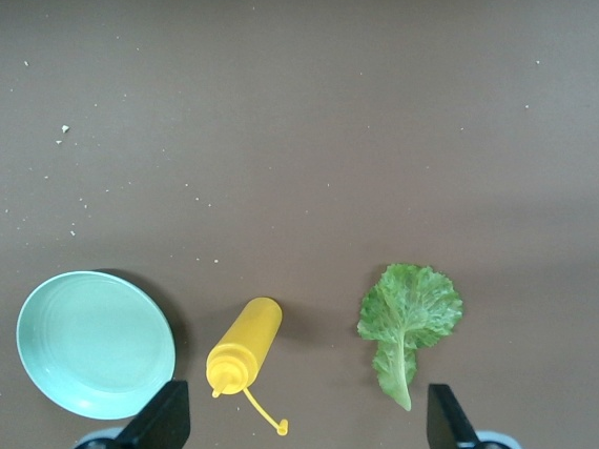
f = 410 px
- required lateral move for the yellow squeeze bottle: left
- left or right from the gripper to the green lettuce leaf: right
- the yellow squeeze bottle distance from lens: 35 centimetres
- jaw tips to the green lettuce leaf forward along the gripper's pointing direction: 30 centimetres
